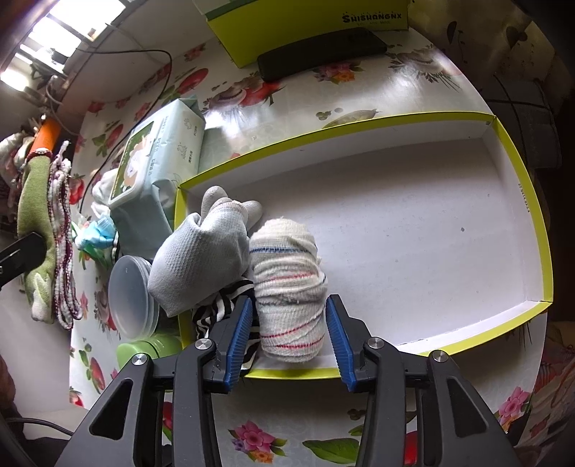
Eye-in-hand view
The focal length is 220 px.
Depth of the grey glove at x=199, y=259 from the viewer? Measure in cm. It's 12.3 cm away.
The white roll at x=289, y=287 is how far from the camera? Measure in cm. The camera is 10.0 cm from the white roll at x=289, y=287.
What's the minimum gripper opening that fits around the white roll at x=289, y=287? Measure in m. Close to 0.036 m.
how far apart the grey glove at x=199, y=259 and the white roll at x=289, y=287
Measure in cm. Just about 5.8 cm.
